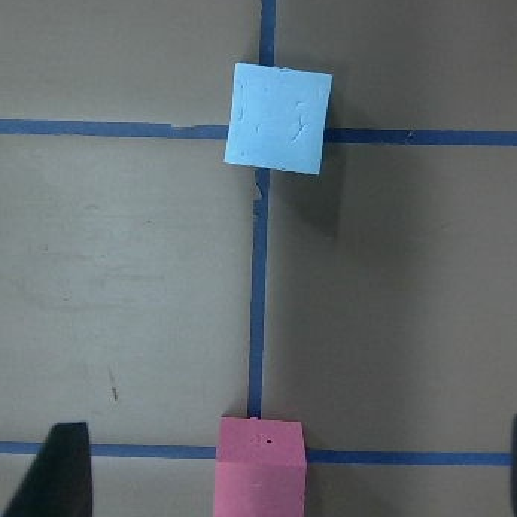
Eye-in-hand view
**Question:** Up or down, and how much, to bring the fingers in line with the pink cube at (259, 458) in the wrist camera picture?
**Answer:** 154 mm down

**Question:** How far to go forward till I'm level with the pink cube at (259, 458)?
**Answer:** 279 mm

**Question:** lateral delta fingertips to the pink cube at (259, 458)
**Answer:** 3 mm to the left

